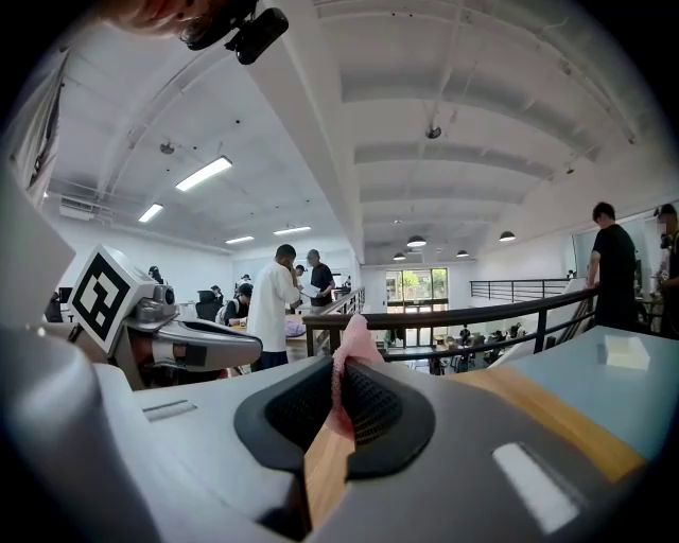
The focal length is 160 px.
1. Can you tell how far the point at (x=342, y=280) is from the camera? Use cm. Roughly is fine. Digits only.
618
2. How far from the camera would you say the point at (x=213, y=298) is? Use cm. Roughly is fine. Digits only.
203
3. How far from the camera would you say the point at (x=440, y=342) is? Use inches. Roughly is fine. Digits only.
294
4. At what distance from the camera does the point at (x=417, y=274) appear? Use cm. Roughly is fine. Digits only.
721
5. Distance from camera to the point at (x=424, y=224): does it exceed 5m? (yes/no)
Yes
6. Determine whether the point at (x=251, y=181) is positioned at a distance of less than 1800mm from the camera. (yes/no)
No
